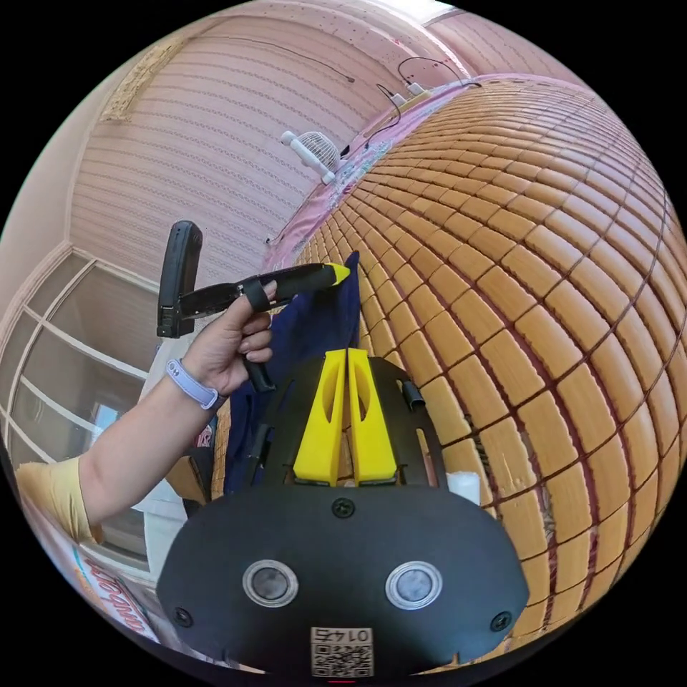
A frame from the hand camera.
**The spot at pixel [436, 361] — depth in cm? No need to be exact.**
Around 12 cm.

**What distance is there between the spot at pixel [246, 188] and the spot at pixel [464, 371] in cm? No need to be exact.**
Around 170 cm.

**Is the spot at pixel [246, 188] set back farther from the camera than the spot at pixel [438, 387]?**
Yes.

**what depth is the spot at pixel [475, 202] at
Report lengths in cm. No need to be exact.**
Around 12 cm.

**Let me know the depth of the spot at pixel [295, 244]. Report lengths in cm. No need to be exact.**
Around 64 cm.

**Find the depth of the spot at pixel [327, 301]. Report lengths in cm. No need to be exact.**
Around 26 cm.

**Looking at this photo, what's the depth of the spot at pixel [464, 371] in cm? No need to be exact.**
Around 10 cm.

